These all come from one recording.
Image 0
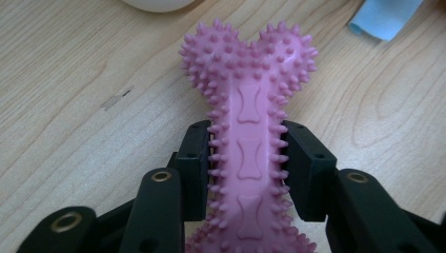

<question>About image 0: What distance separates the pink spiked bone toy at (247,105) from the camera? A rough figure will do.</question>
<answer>~3 inches</answer>
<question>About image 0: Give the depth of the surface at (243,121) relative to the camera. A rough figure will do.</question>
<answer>~3 inches</answer>
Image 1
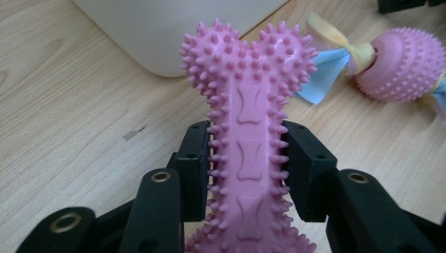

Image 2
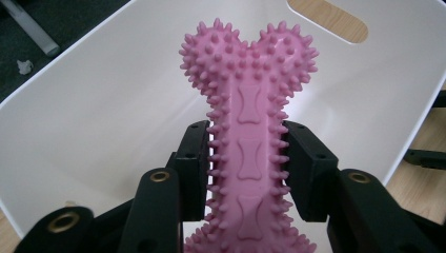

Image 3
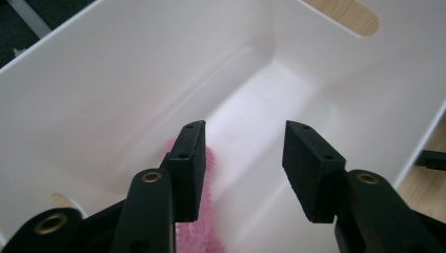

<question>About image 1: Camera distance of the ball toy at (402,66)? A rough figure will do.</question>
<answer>~6 inches</answer>
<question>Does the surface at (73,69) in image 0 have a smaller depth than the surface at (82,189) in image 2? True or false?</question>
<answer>true</answer>
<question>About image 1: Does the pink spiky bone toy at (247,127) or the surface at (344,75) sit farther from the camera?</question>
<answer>the surface at (344,75)</answer>
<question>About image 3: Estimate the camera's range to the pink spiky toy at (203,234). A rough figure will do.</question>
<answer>~9 inches</answer>
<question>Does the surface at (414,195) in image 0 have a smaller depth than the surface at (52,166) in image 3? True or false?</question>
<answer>true</answer>
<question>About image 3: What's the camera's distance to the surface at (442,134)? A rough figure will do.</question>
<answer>~10 inches</answer>
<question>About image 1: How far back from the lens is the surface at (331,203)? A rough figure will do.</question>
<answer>~3 inches</answer>
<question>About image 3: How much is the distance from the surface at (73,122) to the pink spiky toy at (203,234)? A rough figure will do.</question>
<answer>~6 inches</answer>
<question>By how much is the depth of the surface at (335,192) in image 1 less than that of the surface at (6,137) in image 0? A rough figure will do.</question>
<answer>2 inches</answer>
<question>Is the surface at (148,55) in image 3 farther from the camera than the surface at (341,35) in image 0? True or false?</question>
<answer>true</answer>
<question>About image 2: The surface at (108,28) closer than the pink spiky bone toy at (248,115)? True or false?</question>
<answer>false</answer>
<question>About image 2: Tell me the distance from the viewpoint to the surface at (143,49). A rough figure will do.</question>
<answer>~7 inches</answer>
